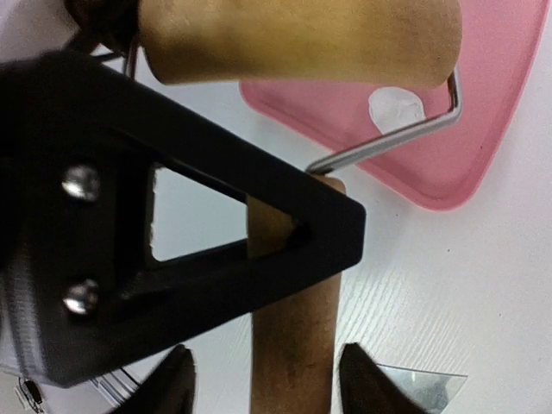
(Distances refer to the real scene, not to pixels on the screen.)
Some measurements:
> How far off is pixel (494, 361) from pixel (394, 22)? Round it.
Around 10 inches
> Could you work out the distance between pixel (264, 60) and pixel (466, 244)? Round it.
Around 8 inches
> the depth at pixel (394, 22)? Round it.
Around 3 inches
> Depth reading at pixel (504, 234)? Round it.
Around 7 inches
